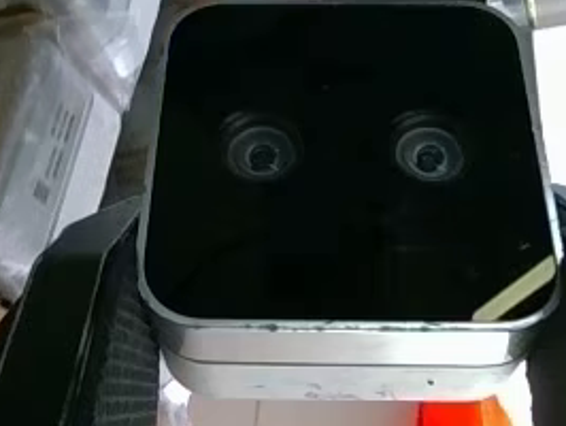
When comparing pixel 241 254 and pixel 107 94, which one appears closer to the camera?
pixel 241 254

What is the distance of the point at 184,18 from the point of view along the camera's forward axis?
0.323ft

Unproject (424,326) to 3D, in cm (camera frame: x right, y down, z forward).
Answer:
(1.3, 1.1, 8.1)

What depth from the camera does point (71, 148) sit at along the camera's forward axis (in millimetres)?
147

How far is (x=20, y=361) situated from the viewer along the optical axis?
6.9cm

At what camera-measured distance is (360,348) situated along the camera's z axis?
8.5cm

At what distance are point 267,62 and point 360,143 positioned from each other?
0.048 feet

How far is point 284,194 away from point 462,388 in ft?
0.098

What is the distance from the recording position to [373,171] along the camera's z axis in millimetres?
90

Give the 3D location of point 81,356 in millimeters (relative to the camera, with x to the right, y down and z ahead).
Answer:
(-16, 12, 70)

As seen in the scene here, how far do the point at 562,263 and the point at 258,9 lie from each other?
1.75 inches

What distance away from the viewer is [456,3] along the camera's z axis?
0.336 ft

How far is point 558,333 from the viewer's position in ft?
0.275

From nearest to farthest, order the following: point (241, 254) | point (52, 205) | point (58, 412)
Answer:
point (58, 412)
point (241, 254)
point (52, 205)

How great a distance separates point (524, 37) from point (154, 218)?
1.95 inches

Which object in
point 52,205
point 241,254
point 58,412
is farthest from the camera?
point 52,205

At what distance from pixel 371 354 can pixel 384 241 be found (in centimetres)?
1.1

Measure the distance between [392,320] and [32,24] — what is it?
9.6 centimetres

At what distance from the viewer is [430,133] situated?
0.092 meters

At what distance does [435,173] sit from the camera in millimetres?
90

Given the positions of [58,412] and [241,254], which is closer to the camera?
[58,412]

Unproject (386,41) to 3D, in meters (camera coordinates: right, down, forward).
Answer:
(0.012, -0.020, 0.098)

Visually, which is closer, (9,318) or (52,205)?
(9,318)
